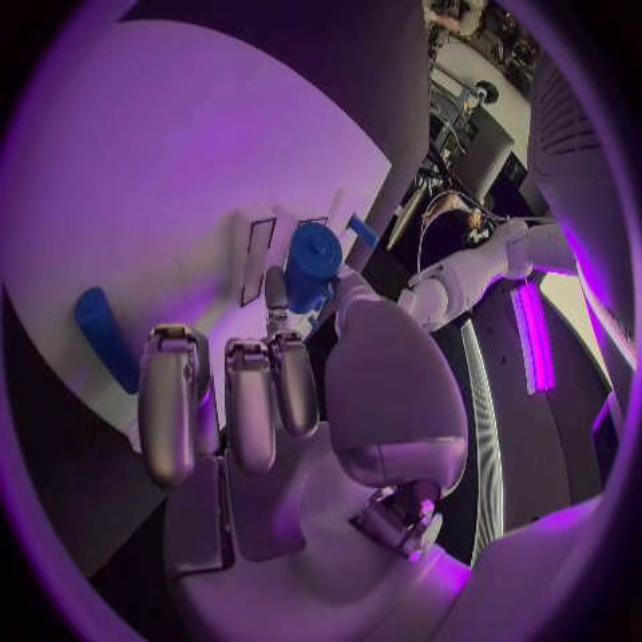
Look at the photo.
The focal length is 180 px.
Q: What is the depth value of the spot at pixel (169, 289) (cm)? Leave out the unit.
A: 7.5
Q: what is distance of the spot at pixel (162, 289) to the camera
Use cm. Leave out the unit.
A: 7.1
Q: Tell me how far into the scene the spot at pixel (198, 327) sits, measured from the camera. Use cm. Leave out the unit.
A: 11.0
Q: What's the 3D distance the spot at pixel (392, 157) to the spot at pixel (368, 237) (cm)? Leave out the unit.
A: 13.7
